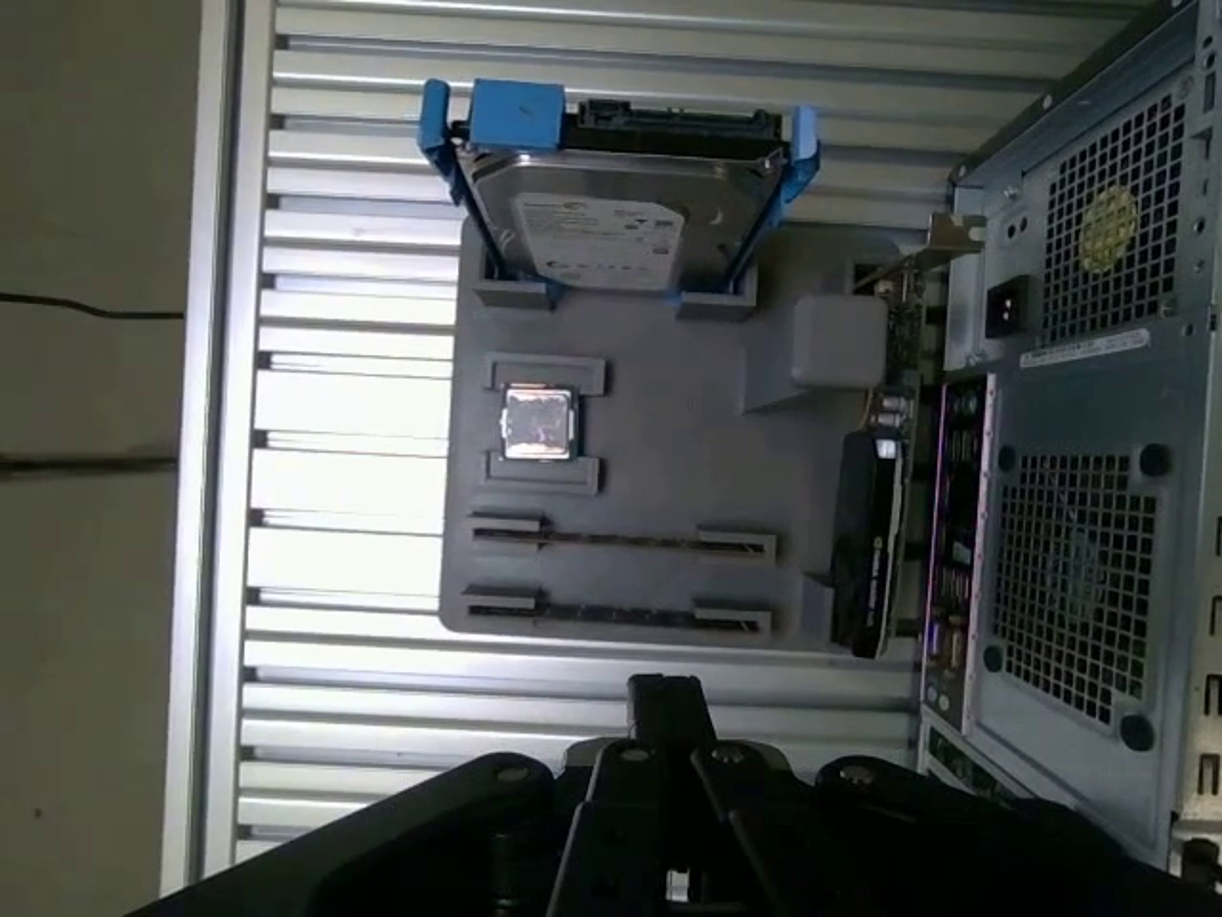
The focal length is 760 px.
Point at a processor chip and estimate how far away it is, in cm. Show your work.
Location: (537, 415)
Edge pixels: (537, 461), (540, 386)
Size in the image = √((540 − 537)² + (461 − 386)²) = 75 px
Actual size ≈ 3.5 cm
Distance from the camera = focal length × actual size ÷ size in the image = 760 × 3.5 ÷ 75 = 35.5 cm
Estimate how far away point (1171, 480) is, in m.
0.217
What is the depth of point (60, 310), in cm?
115.6
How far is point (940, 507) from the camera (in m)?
0.360
